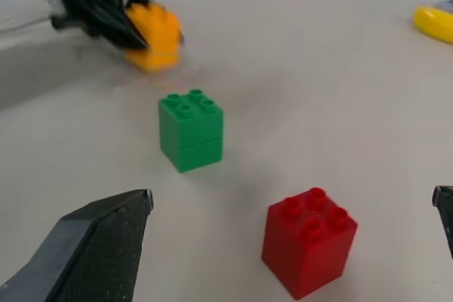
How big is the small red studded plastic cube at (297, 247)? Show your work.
Physical size ≈ 4.8 cm
Endpoints: (271, 269), (344, 209)
Size in the image = √((344 - 271)² + (269 - 209)²) = 94 px
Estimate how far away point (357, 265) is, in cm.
22.3
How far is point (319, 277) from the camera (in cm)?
19.9
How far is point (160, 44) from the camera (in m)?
0.347
